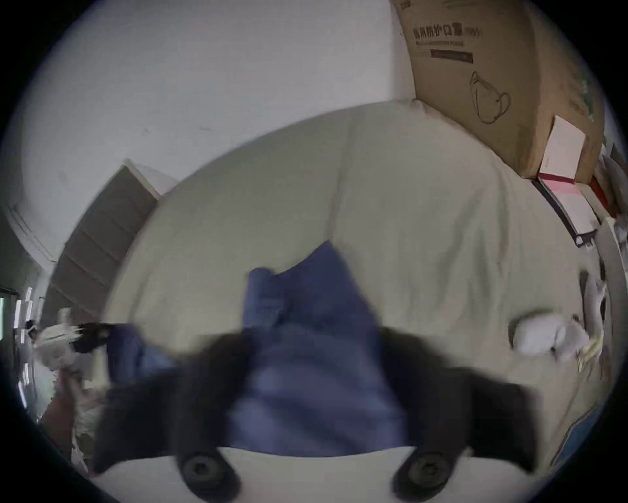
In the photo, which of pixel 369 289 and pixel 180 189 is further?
pixel 180 189

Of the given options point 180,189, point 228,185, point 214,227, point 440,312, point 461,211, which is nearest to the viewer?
point 440,312

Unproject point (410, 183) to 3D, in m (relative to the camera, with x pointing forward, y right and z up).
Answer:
(0.249, 0.149, 0.105)

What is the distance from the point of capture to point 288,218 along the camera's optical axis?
0.285 metres

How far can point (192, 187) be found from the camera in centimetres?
61.0

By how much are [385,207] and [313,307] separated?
17.2cm

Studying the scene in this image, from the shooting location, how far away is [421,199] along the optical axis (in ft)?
0.742

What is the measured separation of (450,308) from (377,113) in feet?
1.902

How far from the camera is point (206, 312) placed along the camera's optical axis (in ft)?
0.763

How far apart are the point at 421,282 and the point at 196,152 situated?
104.5cm

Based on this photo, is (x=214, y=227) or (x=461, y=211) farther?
(x=214, y=227)

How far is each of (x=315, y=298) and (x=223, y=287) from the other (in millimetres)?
166

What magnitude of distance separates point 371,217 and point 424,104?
0.596 meters

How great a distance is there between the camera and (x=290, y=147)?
18.30 inches

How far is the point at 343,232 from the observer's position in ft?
0.772

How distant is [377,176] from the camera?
27.8 centimetres

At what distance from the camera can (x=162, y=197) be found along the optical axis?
825 mm

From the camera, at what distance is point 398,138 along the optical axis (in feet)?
1.094

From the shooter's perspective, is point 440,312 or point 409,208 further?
point 409,208

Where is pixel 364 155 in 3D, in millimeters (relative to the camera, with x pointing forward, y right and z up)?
(328, 100, 192)

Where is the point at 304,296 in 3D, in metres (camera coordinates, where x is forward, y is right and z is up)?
(0.155, -0.008, -0.038)

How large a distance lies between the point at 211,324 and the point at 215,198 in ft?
1.139

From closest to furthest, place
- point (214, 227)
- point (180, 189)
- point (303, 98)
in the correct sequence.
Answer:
point (214, 227)
point (303, 98)
point (180, 189)
